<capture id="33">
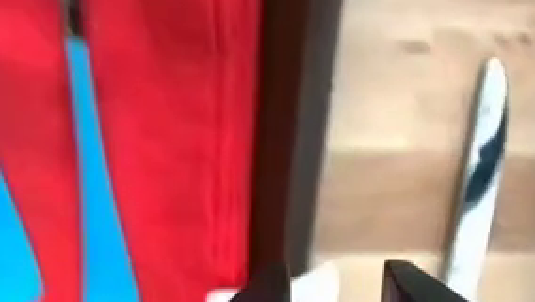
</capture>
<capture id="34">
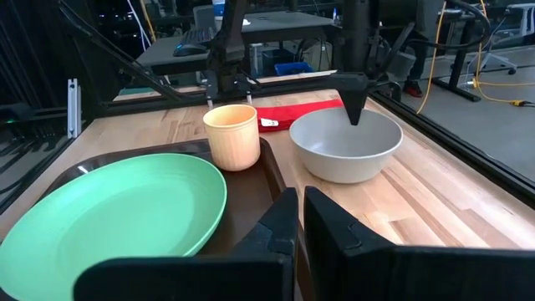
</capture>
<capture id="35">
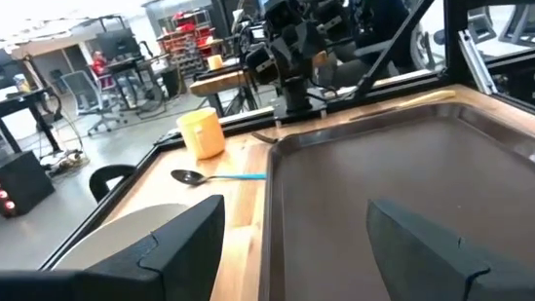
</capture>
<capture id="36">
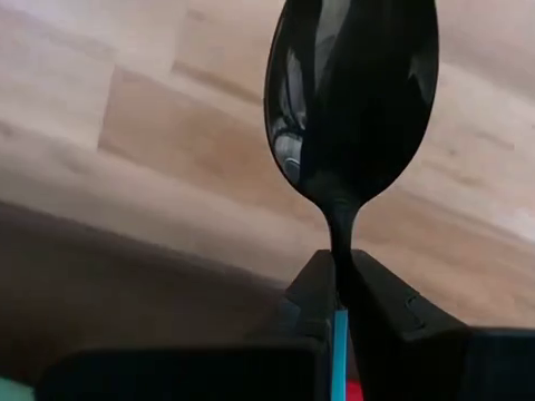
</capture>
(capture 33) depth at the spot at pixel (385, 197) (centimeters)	22.5
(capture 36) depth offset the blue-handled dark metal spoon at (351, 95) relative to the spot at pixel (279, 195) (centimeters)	-8.3
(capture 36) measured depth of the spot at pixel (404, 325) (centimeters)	5.9
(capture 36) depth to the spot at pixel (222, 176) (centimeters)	17.1
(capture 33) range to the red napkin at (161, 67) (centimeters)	18.0
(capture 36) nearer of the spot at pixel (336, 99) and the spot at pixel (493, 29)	spot at pixel (336, 99)
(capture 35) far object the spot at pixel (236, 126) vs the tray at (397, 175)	spot at pixel (236, 126)
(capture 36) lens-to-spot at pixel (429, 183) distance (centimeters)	17.0
